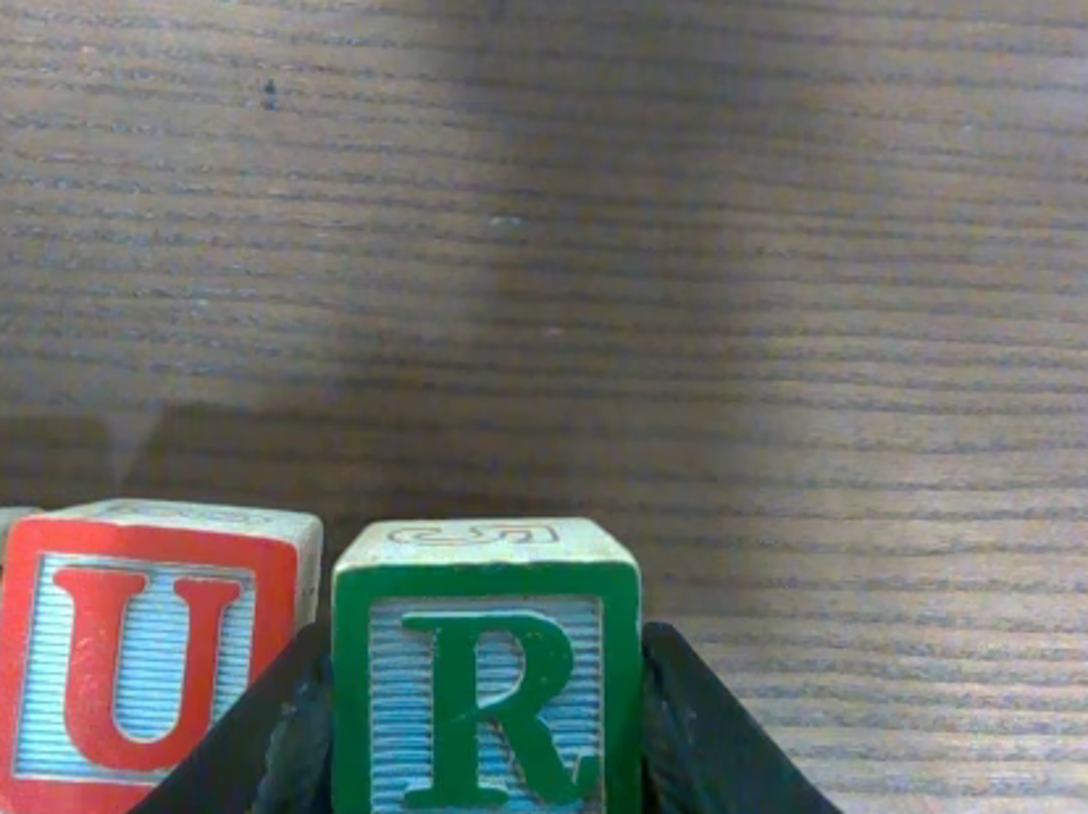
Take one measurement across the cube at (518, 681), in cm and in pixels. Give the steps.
True span ≈ 2.8 cm
Edge pixels: (338, 684), (640, 680)
Span in pixels = √((640 − 338)² + (684 − 680)²) = 302 px
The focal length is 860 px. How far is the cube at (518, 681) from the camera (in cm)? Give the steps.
Distance from the camera = focal length × true span ÷ span in pixels = 860 × 2.8 ÷ 302 = 8.0 cm
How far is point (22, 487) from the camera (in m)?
0.116
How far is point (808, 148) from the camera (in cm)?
12.9
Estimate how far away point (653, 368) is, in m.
0.125
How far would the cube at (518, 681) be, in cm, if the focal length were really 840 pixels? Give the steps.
Distance from the camera = focal length × true span ÷ span in pixels = 840 × 2.8 ÷ 302 = 7.8 cm
